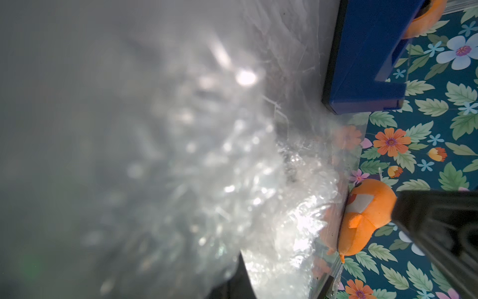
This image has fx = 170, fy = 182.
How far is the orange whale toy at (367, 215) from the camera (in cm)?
42.1
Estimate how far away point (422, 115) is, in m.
0.494
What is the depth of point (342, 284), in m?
0.625
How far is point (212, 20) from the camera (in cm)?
7.2
